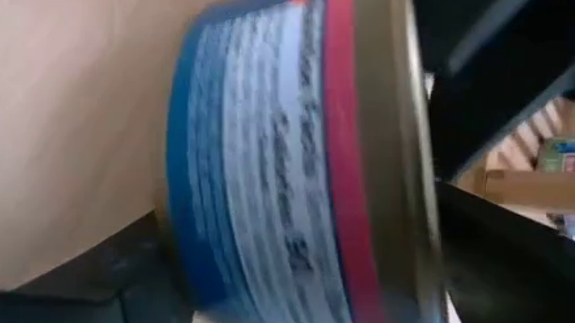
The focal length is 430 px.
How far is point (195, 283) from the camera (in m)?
0.083
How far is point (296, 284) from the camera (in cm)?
7.6
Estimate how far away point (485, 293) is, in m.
0.081
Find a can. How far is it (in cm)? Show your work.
Pixel: (304, 222)
Endpoints: (168, 183), (430, 156)
Span in pixels = sqrt((430 - 168)^2 + (183 - 156)^2) = 263 px
Actual span: about 4.7 cm
Distance from the camera = focal length * actual span / span in pixels = 430 * 4.7 / 263 = 7.7 cm
